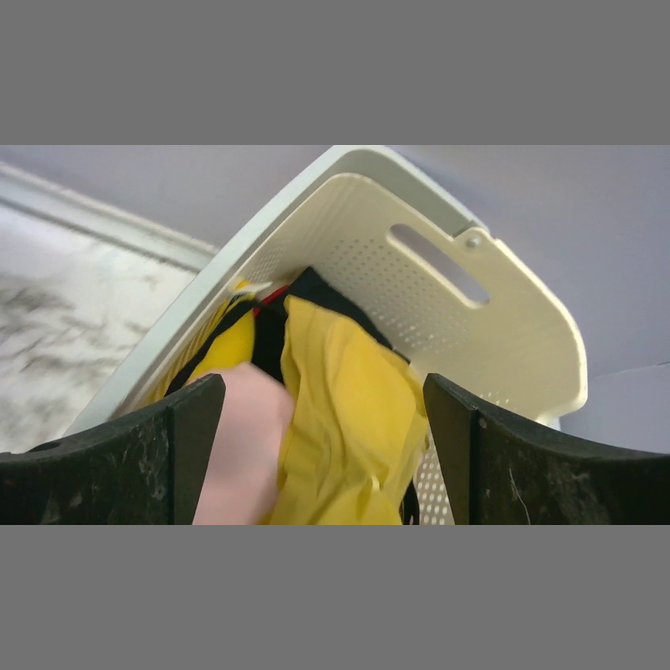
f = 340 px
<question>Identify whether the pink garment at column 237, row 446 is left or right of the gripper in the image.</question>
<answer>Left</answer>
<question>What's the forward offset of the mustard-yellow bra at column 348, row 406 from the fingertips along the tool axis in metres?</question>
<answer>0.026 m</answer>
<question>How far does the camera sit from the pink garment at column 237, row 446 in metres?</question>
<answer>0.190 m</answer>
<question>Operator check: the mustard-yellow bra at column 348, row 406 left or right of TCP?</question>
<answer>Right</answer>
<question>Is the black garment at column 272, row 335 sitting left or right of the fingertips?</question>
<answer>Left</answer>
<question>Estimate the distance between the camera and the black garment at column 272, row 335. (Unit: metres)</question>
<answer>0.246 m</answer>
